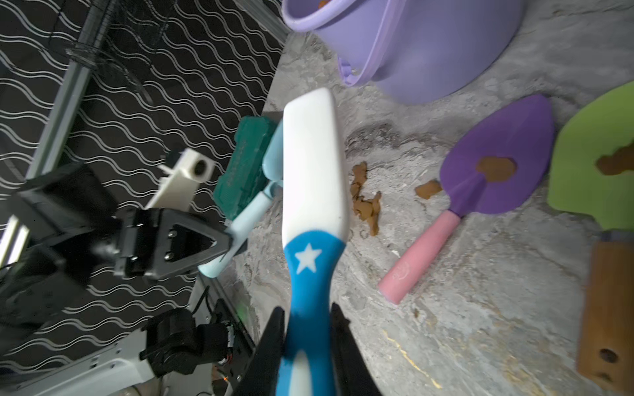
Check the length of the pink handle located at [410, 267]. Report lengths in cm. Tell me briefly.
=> Around 10.2 centimetres long.
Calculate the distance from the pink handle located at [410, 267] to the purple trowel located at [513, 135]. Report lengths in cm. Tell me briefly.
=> About 14.5 centimetres apart.
